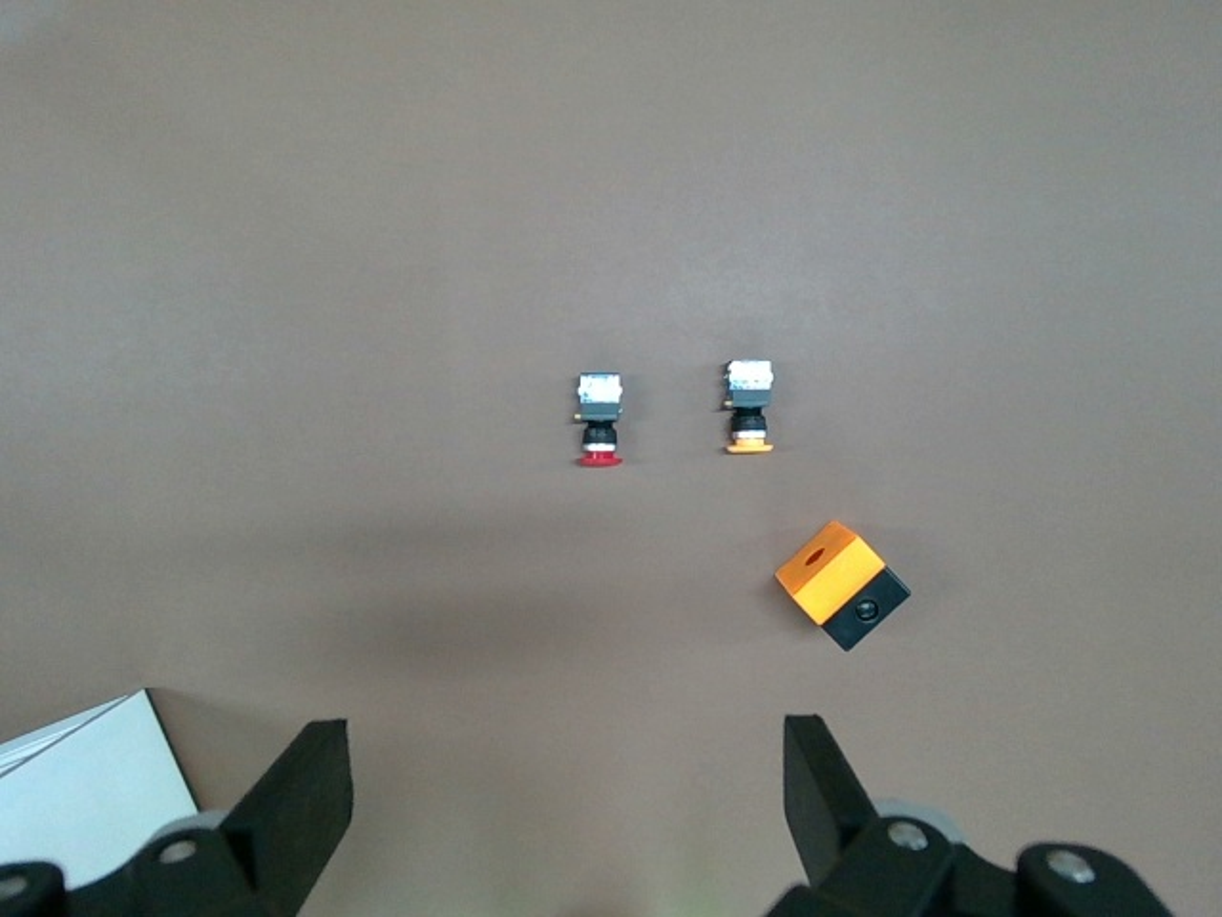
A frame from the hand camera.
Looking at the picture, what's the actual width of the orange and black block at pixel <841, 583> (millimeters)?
90 millimeters
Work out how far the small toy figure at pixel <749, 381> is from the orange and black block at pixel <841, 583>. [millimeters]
180 millimeters
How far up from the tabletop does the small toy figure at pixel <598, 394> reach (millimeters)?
30 millimeters
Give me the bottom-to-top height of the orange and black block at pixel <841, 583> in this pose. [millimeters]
77 millimeters
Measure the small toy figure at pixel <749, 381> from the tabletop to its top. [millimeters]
28 millimeters
